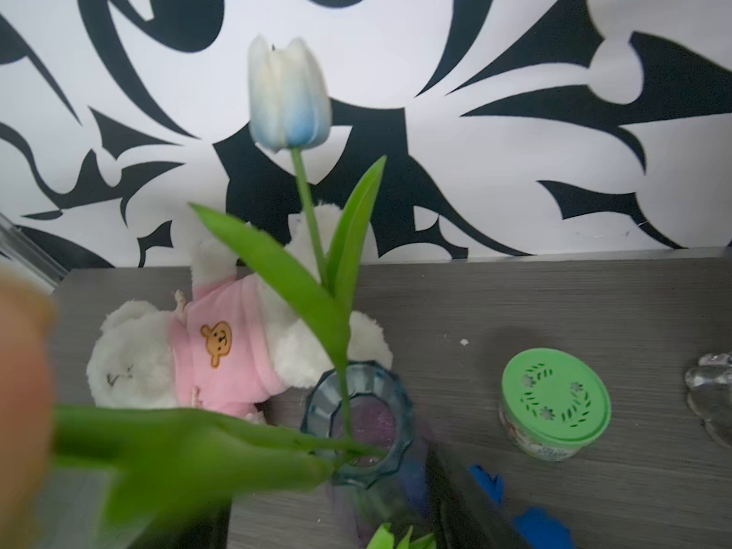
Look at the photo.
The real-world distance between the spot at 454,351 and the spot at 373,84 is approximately 26 centimeters.
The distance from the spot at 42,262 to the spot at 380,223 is 65 centimeters.
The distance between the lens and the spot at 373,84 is 30 centimeters.
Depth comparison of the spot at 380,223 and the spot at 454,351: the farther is the spot at 380,223.
